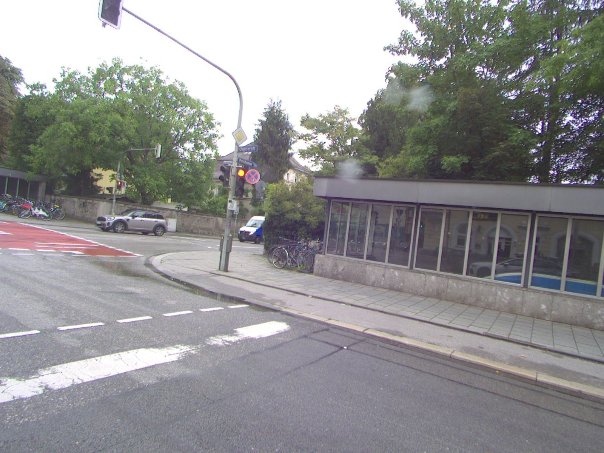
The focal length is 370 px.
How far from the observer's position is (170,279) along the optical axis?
918cm

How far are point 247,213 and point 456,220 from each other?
41.1 metres

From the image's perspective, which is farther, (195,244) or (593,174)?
(195,244)

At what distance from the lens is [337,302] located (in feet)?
27.3

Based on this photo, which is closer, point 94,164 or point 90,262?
point 90,262

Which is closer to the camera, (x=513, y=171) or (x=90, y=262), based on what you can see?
(x=90, y=262)

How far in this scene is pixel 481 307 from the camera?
899cm

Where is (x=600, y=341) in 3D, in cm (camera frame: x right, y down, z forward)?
(572, 213, 676)

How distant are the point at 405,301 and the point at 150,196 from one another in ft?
88.2

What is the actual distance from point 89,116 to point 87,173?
7.32m

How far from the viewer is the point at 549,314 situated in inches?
326

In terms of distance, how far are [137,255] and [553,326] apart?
40.4 ft

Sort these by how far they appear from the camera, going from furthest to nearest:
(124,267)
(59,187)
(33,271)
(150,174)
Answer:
(59,187), (150,174), (124,267), (33,271)

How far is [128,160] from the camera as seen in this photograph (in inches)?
1284

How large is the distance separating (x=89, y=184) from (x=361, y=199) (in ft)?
92.5

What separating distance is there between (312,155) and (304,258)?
12.2 m

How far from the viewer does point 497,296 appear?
8938 millimetres

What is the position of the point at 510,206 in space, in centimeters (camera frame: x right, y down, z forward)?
(488, -46, 845)

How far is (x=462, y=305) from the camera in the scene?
918 centimetres

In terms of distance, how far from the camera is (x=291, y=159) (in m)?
57.8

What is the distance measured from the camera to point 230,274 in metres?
10.6

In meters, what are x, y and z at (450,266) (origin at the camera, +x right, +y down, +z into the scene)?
(5.47, 1.42, 13.36)

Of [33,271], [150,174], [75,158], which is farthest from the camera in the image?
[150,174]
